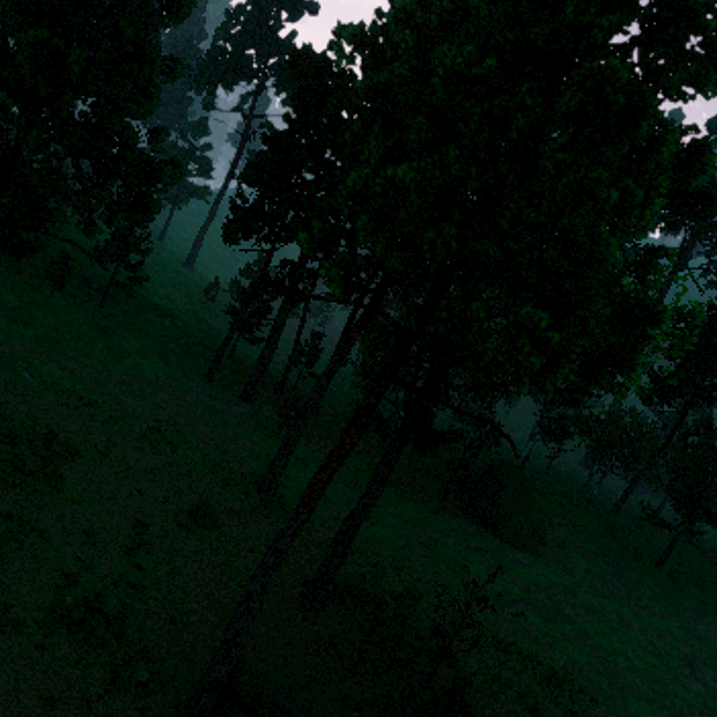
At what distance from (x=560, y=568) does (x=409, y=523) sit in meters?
14.5

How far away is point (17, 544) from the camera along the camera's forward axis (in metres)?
22.5

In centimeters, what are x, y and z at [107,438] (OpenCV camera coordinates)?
(-1348, 431, 3379)

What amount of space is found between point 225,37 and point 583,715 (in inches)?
2906

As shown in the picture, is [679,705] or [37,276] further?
[37,276]

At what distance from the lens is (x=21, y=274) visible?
148 feet

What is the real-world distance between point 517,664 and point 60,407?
27.6m

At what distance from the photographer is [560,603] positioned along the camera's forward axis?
44216mm

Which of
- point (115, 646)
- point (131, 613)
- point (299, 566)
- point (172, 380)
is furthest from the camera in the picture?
point (172, 380)

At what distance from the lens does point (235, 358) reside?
61984 millimetres

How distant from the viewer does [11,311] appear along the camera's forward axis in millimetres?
40325

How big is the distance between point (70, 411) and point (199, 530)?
33.8 feet

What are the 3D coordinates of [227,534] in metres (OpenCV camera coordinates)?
(-6.60, 8.83, 31.90)

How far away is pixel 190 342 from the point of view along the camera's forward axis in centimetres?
5808

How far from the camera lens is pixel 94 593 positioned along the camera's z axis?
22.6 metres

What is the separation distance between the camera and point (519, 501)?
5404cm

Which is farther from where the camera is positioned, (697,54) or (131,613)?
(131,613)

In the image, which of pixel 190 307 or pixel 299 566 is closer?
pixel 299 566

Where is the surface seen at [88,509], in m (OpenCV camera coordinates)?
(-11.86, 6.66, 27.53)

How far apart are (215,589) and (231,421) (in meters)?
19.3

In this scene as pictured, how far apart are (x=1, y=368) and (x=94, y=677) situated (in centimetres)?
2055

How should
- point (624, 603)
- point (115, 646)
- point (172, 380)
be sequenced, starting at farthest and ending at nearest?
1. point (624, 603)
2. point (172, 380)
3. point (115, 646)

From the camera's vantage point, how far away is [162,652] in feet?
73.6
